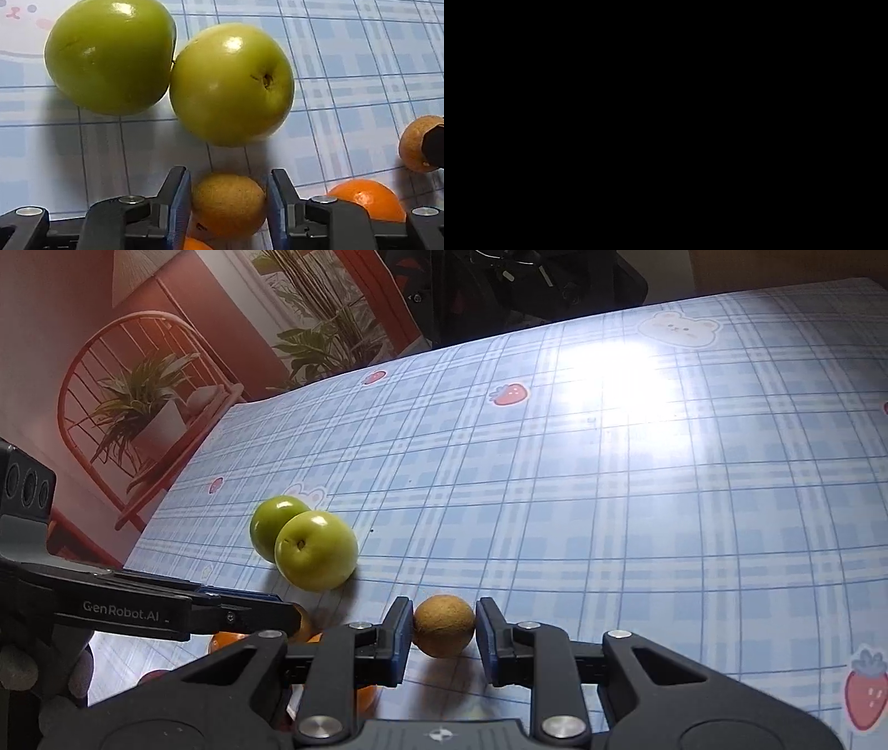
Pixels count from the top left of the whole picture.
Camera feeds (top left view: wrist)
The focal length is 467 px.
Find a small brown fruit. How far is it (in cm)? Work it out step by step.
Pixel: (229, 205)
Endpoints: (229, 173), (229, 241)
Span in the image = 241 - 173 = 68 px
Actual span ≈ 2.3 cm
Depth = focal length · actual span / span in the image = 467 · 2.3 / 68 = 15.8 cm
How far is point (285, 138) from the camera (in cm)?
20.2
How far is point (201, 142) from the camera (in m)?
0.187
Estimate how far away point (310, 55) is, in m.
0.227
